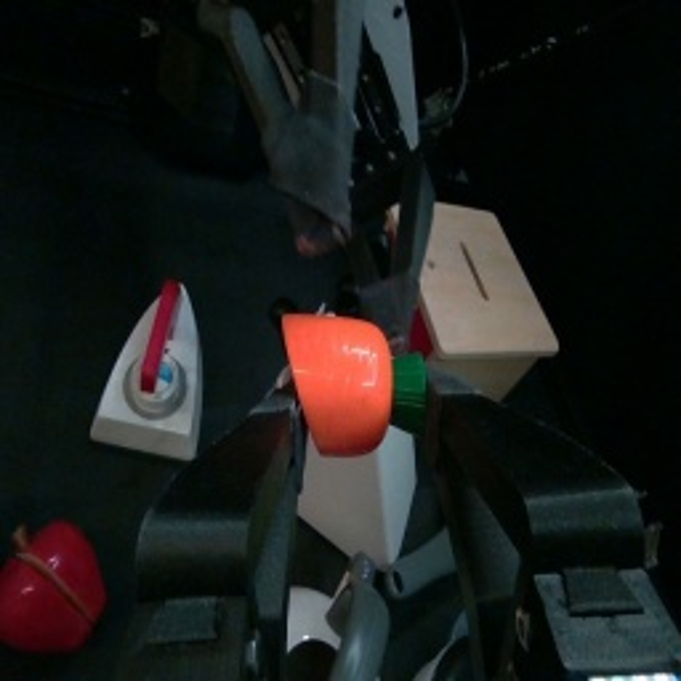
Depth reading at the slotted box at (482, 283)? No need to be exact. About 0.40 metres
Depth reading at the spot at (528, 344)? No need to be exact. About 0.38 metres
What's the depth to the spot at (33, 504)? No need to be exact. About 0.26 metres
